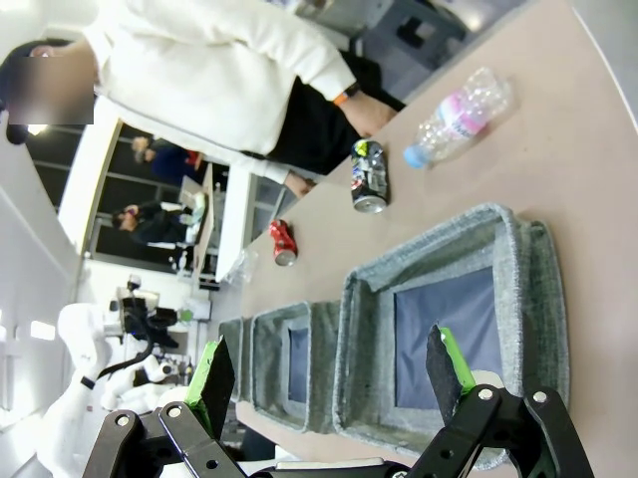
How far would I have to move to get from the surface at (523, 157) to the surface at (563, 140) in a straight line? Use a full sentence.
The distance from the surface at (523, 157) to the surface at (563, 140) is 5.3 cm.

Quick one: the surface at (563, 140) nearer the lens than the surface at (547, 421)? Answer yes or no.
No.

Looking at this photo, is the surface at (523, 157) or the surface at (87, 291) farther from where the picture was taken? Use a full sentence.
Of the surface at (523, 157) and the surface at (87, 291), the one sitting further away is the surface at (87, 291).

how far away is the surface at (98, 204) from the camera in this shot
Use a full sentence.
Seen from the camera, the surface at (98, 204) lies at a depth of 445.5 cm.

I want to know how far the surface at (101, 341) is from the camera. Use a full sentence.
From the viewpoint of this photo, the surface at (101, 341) is 76.9 cm away.

